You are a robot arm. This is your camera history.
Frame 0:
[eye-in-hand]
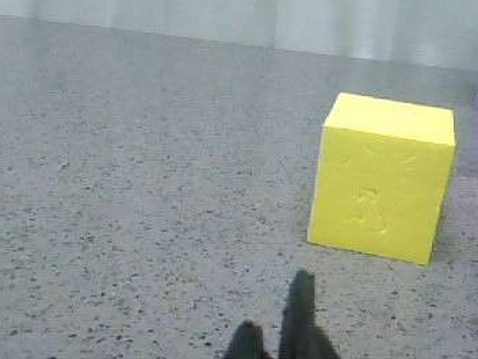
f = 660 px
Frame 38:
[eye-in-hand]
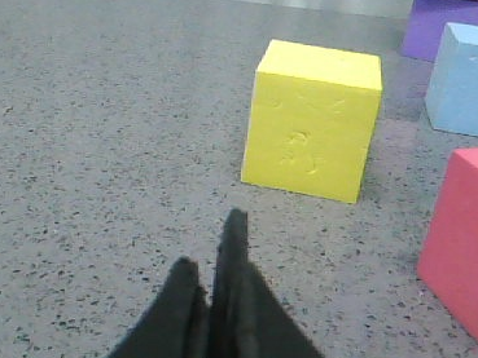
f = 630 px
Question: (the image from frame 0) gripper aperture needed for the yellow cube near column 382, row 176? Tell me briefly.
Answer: 5.9 cm

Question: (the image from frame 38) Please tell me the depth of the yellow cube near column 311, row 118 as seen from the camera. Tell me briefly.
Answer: 30.6 cm.

